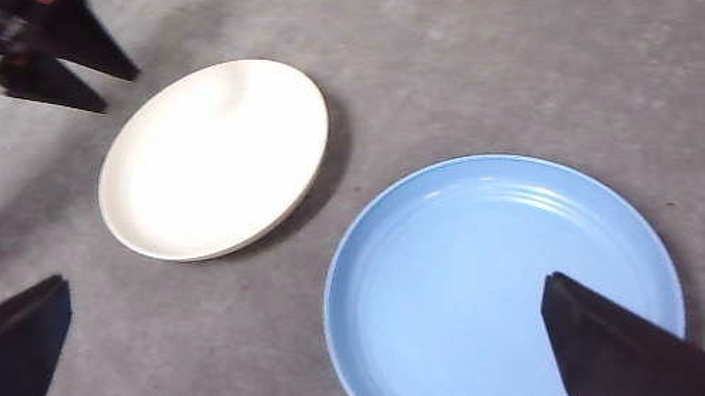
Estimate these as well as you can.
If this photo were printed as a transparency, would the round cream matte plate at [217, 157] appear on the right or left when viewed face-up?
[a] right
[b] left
[b] left
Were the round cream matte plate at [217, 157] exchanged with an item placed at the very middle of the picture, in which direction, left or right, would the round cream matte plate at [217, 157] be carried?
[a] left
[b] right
[b] right
